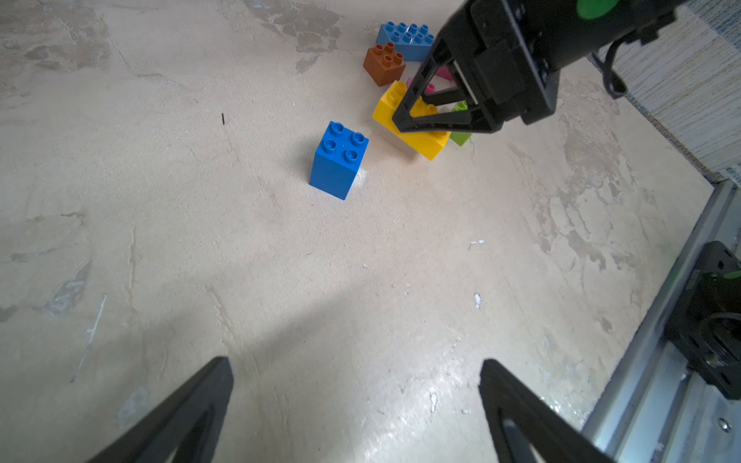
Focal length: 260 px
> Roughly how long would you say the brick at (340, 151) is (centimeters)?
4.7 cm.
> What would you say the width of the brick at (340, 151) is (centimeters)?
3.1 cm.
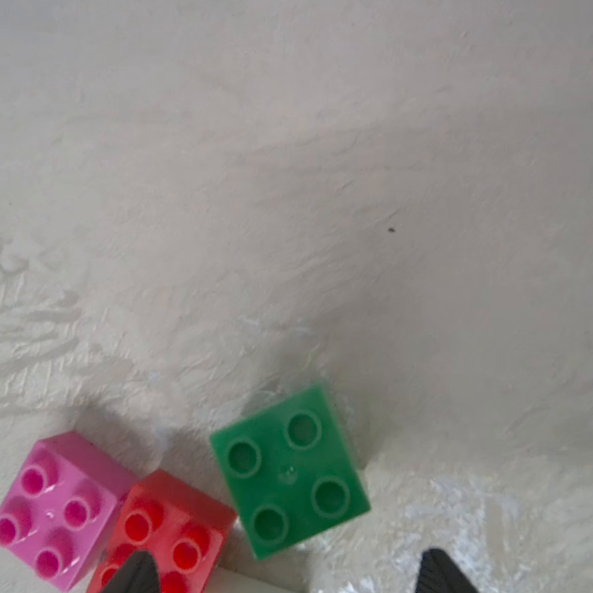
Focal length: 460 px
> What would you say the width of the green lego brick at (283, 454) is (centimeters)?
3.2 cm.
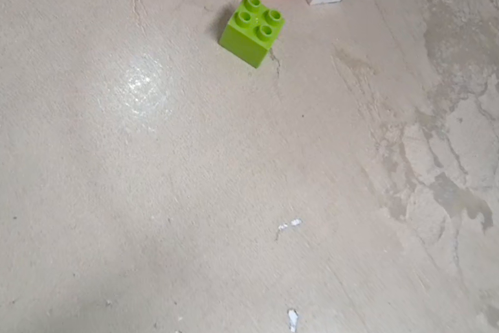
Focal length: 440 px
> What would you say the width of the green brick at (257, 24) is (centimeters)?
2.9 cm.
